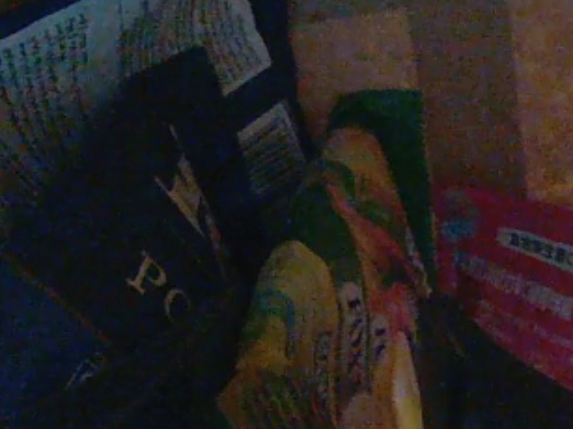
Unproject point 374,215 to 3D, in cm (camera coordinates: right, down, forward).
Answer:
(1.9, 0.0, 15.8)

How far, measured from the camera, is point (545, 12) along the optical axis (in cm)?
20.2

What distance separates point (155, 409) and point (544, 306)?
5.81 inches

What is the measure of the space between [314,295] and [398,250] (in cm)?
3.0

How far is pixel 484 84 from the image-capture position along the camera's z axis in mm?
217

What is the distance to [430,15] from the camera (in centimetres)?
21.6

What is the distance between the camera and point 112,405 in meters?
0.087

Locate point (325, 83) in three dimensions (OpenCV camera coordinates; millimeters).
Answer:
(13, -42, 234)

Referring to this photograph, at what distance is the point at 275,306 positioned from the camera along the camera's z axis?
0.436ft

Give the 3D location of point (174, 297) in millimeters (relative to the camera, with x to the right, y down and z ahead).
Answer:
(-21, 16, 144)

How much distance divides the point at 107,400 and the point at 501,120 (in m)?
0.162

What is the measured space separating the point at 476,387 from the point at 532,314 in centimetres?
12.8

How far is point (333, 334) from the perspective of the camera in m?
0.138

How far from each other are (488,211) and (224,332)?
0.376ft

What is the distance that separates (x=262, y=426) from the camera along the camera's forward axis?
4.69 inches

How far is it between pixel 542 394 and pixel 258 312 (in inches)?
2.31

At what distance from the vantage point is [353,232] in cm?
15.2

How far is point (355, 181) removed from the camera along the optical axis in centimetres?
16.3
